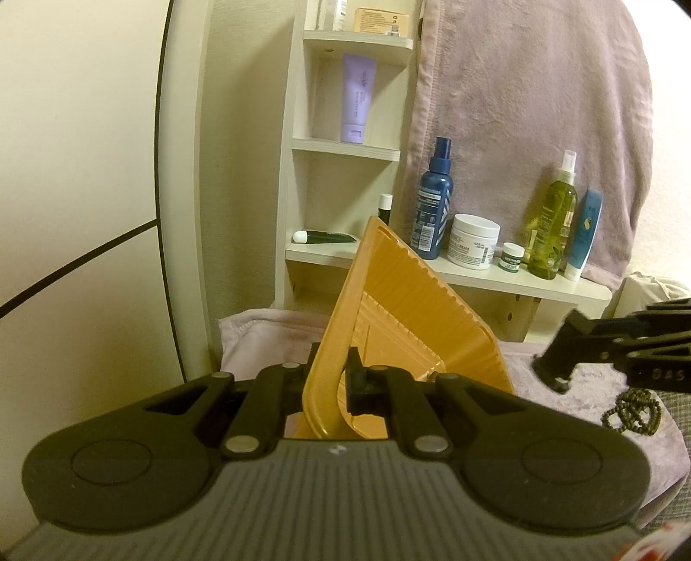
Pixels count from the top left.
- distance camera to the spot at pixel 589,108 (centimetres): 31.6
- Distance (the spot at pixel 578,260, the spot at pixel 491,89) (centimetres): 27.8
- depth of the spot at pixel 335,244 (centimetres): 41.6
